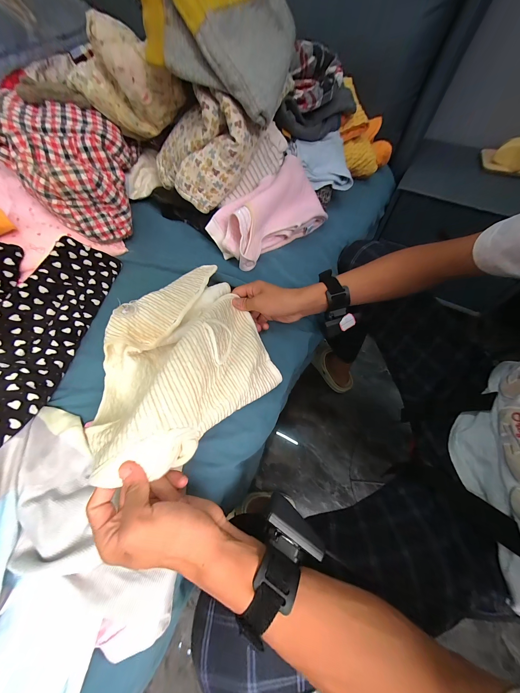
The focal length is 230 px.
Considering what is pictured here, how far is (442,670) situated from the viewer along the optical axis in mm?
182

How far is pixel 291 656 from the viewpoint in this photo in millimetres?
183

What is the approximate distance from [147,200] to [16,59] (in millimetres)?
650

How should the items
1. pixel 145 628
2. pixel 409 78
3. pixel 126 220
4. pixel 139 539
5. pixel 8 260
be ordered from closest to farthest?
pixel 139 539, pixel 145 628, pixel 8 260, pixel 126 220, pixel 409 78

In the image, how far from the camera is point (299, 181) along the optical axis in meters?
0.532

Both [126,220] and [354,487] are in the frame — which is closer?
[126,220]

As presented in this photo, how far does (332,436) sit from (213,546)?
68.1 centimetres

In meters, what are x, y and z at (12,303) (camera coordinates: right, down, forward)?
(-0.425, -0.074, 0.392)

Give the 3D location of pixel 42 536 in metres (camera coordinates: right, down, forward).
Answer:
(-0.231, 0.202, 0.242)

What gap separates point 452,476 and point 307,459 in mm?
464

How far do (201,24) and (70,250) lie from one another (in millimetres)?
424

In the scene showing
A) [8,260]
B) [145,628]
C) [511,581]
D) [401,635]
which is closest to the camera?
[401,635]

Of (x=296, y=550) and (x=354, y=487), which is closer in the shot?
(x=296, y=550)

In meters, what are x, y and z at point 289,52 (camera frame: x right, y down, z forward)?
(0.058, -0.585, 0.454)

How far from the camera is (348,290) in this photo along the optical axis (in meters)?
0.368

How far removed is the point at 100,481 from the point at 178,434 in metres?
0.077

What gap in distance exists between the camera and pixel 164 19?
13.81 inches

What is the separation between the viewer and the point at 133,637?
229 millimetres

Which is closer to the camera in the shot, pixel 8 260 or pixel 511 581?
pixel 511 581

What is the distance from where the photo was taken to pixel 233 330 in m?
0.378

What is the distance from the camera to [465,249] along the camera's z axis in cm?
32.7

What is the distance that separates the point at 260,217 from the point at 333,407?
2.183ft

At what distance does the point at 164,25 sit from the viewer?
35.5 cm
